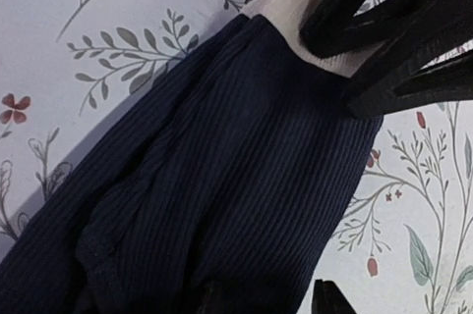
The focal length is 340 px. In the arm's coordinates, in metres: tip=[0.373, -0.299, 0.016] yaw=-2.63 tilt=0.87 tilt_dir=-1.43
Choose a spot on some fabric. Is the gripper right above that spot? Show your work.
Fabric: pixel (224, 191)
Going straight down, the gripper lands at: (265, 293)
Error right in the image: about -0.014 m
Error up in the image: about 0.032 m
Image right, in the arm's axes = (cos(yaw), sin(yaw)) = (cos(-2.63), sin(-2.63)) = (-0.872, -0.490)
Image up, in the arm's axes = (-sin(yaw), cos(yaw)) = (0.490, -0.872)
Move = error right * image right + error up * image up = -0.014 * (-0.872, -0.490) + 0.032 * (0.490, -0.872) = (0.028, -0.021) m
Goal = tip + move = (0.373, -0.299) + (0.028, -0.021) = (0.401, -0.320) m
Distance to move = sqrt(0.028^2 + (-0.021)^2) = 0.035 m
Lined up (within 0.02 m)? 0.035 >= 0.02, so no
